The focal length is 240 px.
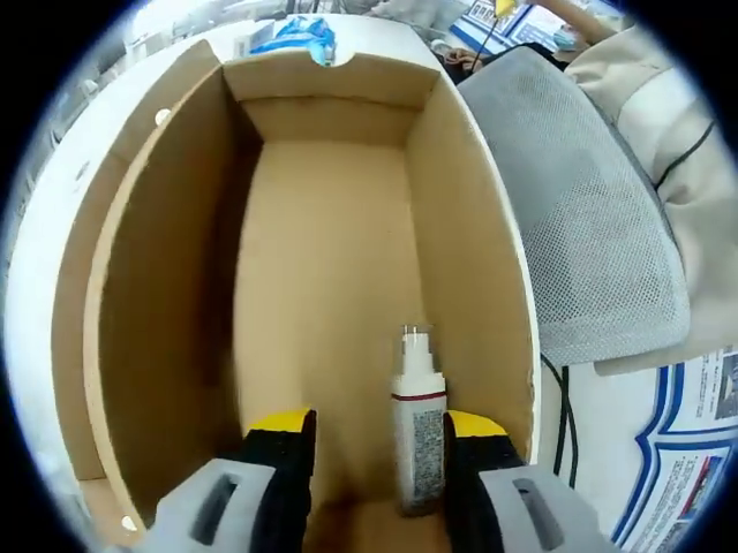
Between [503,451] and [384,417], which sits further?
[384,417]

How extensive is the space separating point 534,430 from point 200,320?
17.4 cm

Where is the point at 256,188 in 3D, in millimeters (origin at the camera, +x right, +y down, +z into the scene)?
(-92, -84, 150)

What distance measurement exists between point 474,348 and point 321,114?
0.630 feet

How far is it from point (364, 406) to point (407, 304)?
72 millimetres

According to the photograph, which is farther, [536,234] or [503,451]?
[536,234]

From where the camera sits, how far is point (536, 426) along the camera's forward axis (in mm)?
69

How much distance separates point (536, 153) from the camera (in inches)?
8.37

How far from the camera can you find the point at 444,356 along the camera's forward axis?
0.442 feet

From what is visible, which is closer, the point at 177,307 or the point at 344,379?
the point at 177,307

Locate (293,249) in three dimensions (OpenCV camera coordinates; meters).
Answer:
(-0.057, -0.034, 0.149)

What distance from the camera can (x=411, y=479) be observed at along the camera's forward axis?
0.357 ft

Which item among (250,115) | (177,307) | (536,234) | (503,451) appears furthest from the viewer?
(536,234)

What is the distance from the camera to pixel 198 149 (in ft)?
0.296

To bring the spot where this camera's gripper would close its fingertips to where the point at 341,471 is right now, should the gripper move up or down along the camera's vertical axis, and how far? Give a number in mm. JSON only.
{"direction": "down", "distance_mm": 59}

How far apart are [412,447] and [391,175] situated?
195 millimetres

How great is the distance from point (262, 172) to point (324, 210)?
0.064 meters

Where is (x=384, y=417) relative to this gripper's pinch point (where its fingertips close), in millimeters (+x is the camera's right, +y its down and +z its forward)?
(5, 23, 16)

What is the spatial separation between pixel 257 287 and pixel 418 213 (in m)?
0.122

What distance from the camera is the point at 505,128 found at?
0.233 meters

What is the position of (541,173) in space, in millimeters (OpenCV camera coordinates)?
(190, -152, 212)

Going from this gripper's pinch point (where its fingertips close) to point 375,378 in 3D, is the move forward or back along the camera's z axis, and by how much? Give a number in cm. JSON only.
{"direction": "forward", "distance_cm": 2.1}

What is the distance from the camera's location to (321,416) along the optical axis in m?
0.132

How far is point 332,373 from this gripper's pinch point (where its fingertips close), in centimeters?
3.1

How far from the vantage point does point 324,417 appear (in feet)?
0.435

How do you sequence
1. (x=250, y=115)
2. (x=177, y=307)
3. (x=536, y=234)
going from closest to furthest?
(x=177, y=307), (x=250, y=115), (x=536, y=234)

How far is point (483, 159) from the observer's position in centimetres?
9.3
